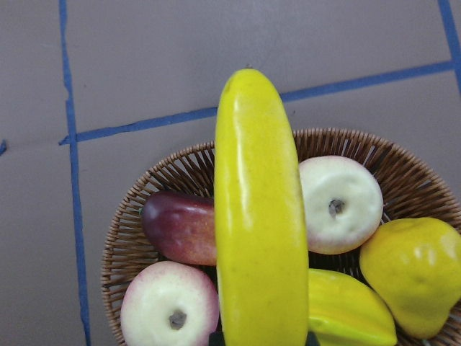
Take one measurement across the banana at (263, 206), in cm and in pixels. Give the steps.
True span ≈ 3.1 cm
Endpoints: (215, 209), (303, 205)
Span in pixels = √((303 − 215)² + (209 − 205)²) = 88 px
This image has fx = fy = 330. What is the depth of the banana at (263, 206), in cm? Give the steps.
Distance = focal length × true span / span in pixels = 330 × 3.1 / 88 = 11.6 cm
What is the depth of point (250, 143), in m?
0.12
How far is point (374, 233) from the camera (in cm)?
25.8
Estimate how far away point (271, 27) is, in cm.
34.9
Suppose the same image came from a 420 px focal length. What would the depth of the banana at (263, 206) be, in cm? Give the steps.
Distance = focal length × true span / span in pixels = 420 × 3.1 / 88 = 14.8 cm
